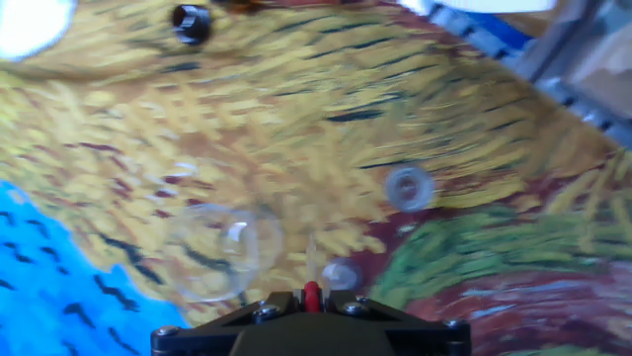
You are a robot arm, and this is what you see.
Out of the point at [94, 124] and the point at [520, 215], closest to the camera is the point at [520, 215].
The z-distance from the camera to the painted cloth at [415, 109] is 47.0 cm.
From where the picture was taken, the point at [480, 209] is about 45.7 cm away.
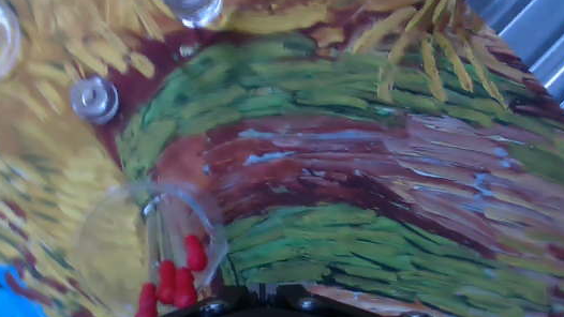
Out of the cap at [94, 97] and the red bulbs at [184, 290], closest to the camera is the red bulbs.
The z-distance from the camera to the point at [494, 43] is 40.8 cm.
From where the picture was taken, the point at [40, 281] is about 39.7 cm away.
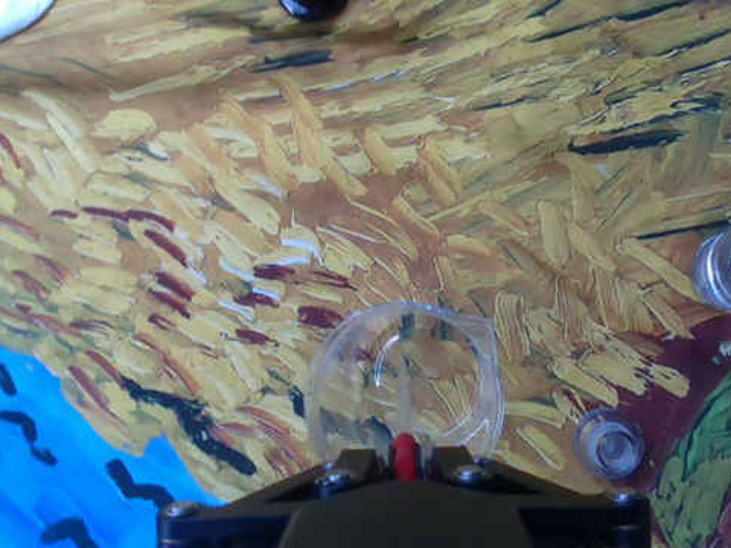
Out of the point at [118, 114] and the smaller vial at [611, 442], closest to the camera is the smaller vial at [611, 442].
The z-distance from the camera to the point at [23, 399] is 43.6 cm.
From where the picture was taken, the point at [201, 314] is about 42.1 cm away.
